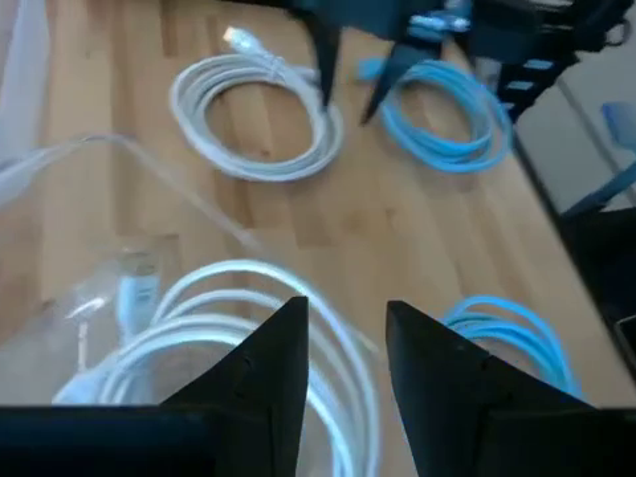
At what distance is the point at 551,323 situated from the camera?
14.63 inches

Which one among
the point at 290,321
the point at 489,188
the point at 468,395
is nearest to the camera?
the point at 468,395

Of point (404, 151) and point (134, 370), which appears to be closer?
point (134, 370)

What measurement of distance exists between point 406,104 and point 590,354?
286mm

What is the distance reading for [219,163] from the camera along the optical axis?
1.088 ft

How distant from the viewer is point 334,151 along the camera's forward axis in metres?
0.368

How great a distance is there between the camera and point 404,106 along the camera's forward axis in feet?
1.435

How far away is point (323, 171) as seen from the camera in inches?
14.66

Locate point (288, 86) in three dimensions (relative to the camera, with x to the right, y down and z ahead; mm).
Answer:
(-27, -139, 393)

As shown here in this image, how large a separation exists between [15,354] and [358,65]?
379mm

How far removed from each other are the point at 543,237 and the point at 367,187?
187 mm

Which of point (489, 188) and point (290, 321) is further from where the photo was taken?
point (489, 188)

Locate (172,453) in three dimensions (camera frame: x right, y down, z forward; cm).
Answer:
(-1.2, 1.8, 3.6)

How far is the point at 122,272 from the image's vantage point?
0.907 feet

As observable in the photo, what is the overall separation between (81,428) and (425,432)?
6.4 centimetres

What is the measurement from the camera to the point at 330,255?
1.097 ft

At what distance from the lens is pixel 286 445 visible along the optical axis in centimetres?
7.5
